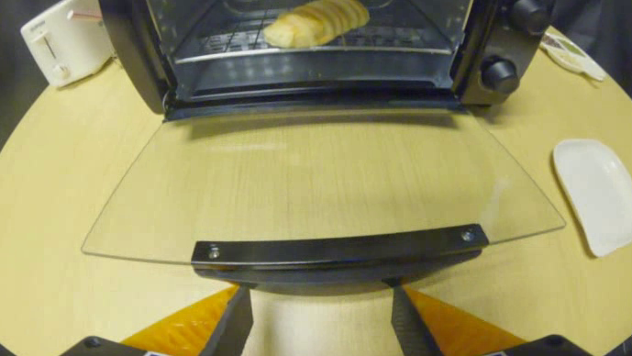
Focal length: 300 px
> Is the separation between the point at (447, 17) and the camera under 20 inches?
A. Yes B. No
A.
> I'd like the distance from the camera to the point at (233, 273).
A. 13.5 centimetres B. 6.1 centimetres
A.
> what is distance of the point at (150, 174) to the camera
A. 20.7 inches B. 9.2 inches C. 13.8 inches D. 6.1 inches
B.
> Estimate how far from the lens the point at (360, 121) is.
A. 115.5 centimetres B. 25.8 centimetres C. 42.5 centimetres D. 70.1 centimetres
B.
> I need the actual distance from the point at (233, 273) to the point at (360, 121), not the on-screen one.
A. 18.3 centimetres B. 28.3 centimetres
A.
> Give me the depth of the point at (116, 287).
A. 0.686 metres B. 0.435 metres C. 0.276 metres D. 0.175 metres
D.
